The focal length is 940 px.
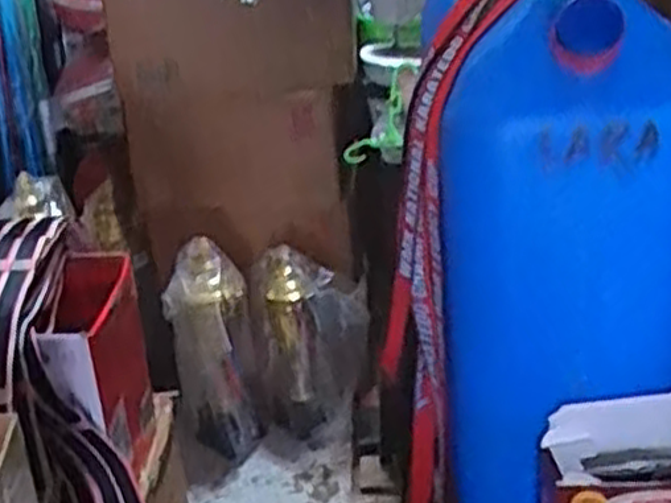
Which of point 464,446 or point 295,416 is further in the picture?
point 295,416

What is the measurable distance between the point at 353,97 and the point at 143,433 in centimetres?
85.5

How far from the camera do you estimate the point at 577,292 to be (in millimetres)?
632

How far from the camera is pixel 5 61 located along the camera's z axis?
2273 millimetres

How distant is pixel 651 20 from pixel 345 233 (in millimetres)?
1481

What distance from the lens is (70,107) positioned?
2150 millimetres

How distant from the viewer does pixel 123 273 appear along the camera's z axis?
1386 millimetres

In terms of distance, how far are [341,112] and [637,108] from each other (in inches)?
56.01

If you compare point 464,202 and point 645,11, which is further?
point 464,202

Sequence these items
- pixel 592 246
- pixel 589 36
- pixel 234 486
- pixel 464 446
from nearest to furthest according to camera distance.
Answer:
pixel 589 36 < pixel 592 246 < pixel 464 446 < pixel 234 486

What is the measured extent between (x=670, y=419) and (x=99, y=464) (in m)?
0.862

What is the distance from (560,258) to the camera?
2.048 ft

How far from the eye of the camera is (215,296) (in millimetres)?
1876

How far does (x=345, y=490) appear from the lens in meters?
1.894

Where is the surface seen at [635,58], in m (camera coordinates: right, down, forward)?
(0.176, -0.113, 0.562)

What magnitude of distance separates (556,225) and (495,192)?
4.4 centimetres

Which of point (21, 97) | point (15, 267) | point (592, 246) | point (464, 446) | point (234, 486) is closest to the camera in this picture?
point (592, 246)

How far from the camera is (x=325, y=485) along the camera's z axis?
1.918 m

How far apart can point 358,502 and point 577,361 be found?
4.285ft

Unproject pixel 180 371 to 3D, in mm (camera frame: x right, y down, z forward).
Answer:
(-330, 256, 1985)

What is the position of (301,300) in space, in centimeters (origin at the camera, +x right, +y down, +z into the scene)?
(-7.0, 10.1, 193.8)

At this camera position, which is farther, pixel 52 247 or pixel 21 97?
pixel 21 97

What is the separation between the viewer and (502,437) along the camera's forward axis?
70.3cm
